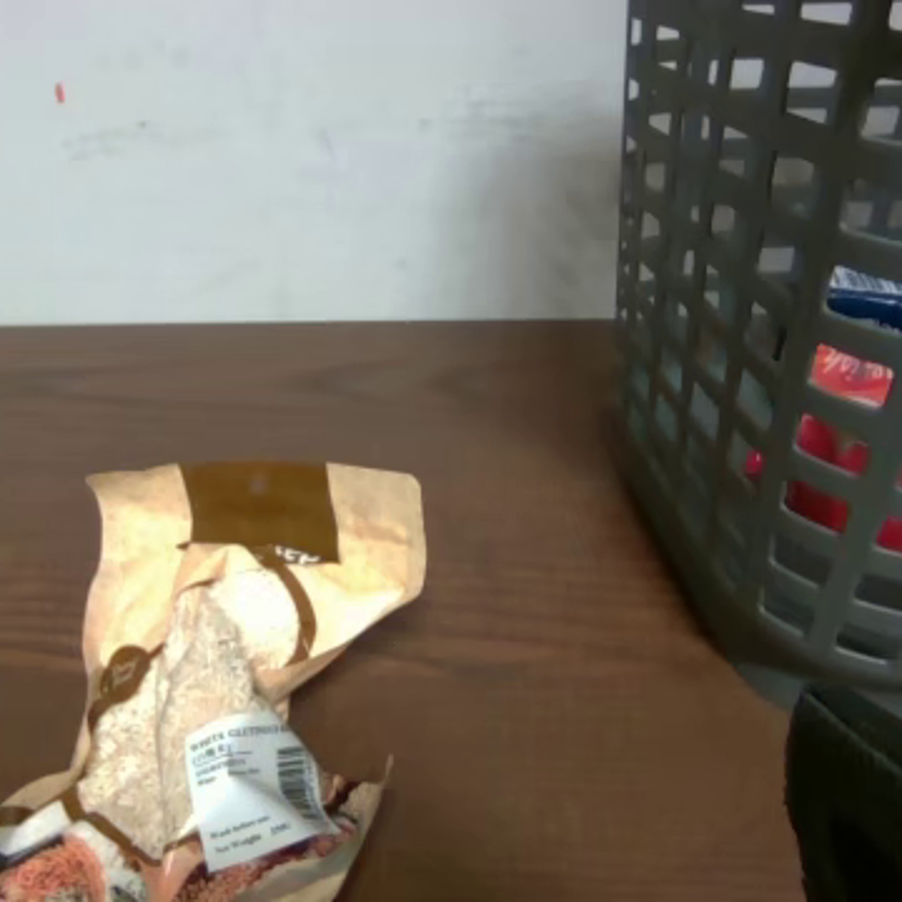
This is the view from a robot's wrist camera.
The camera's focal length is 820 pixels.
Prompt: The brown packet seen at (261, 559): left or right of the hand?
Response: left

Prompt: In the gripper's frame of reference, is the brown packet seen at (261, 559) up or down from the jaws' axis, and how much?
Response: down by 11.3cm

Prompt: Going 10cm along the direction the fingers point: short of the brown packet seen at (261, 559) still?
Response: yes

